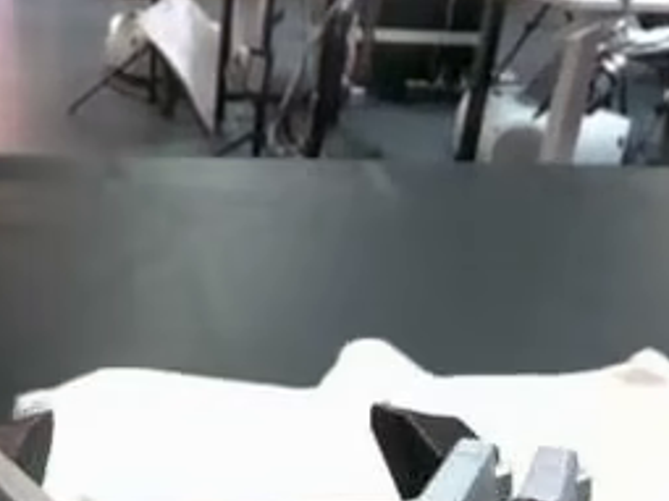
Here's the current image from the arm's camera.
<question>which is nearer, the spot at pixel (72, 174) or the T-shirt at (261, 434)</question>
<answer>T-shirt at (261, 434)</answer>
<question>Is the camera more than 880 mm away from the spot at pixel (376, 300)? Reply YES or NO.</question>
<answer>NO</answer>
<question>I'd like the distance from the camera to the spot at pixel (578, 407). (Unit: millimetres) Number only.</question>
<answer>408</answer>
